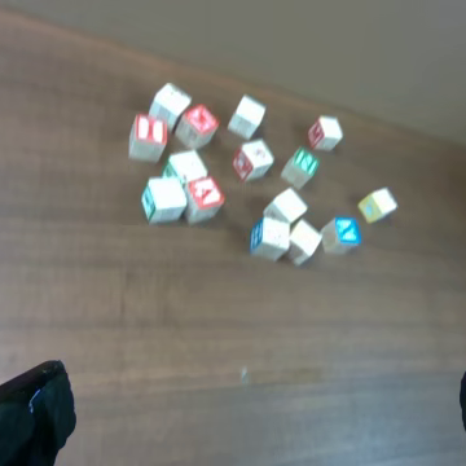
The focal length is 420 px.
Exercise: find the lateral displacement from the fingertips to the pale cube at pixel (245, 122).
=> 0.033 m left
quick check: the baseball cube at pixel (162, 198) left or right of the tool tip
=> left
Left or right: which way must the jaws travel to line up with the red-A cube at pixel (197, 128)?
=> left
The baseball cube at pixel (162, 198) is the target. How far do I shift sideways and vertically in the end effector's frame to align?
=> 0.101 m left, 0.068 m down
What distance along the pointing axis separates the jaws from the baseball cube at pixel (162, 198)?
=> 0.287 m
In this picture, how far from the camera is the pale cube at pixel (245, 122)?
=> 0.489 m
